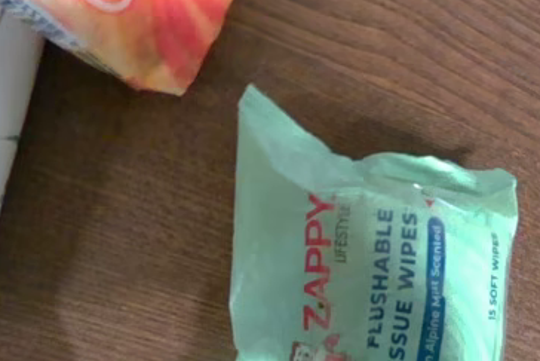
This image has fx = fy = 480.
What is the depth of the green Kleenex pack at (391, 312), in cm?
11.7
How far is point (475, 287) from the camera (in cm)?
11.4
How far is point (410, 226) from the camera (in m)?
0.111
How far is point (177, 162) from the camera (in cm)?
14.2
